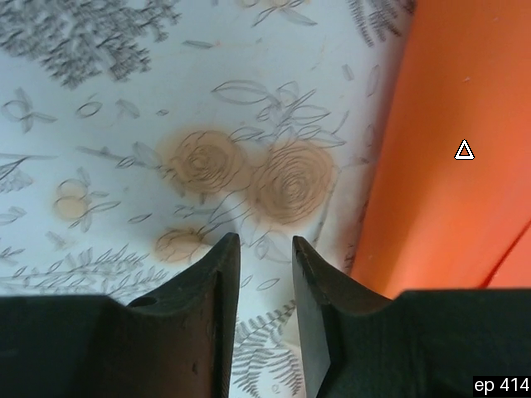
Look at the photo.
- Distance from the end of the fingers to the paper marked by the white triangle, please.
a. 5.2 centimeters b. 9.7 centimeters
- b
